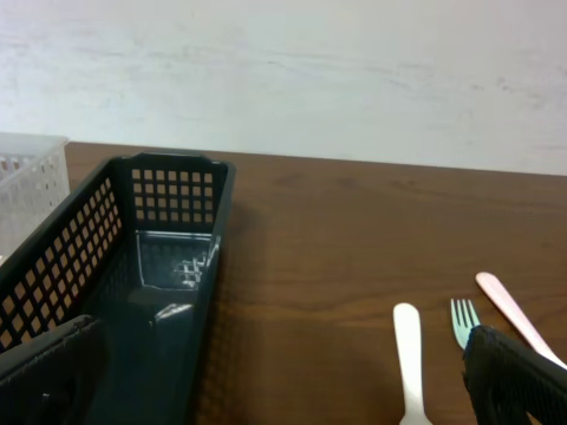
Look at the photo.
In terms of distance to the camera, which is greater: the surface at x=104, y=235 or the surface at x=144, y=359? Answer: the surface at x=104, y=235
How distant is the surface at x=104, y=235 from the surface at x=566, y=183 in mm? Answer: about 667 mm
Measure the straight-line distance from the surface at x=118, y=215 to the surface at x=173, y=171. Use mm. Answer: about 74 mm
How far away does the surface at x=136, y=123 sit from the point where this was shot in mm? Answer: about 581 mm
